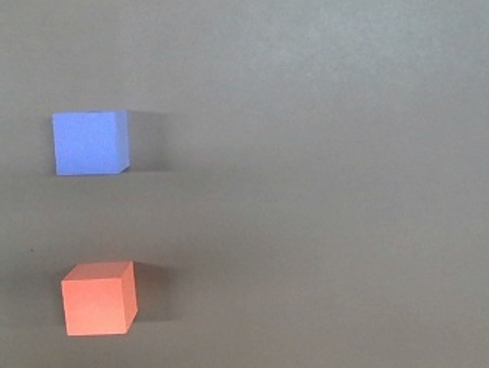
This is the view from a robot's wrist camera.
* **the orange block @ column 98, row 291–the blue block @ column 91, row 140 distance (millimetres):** 153
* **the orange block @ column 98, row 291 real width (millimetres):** 72
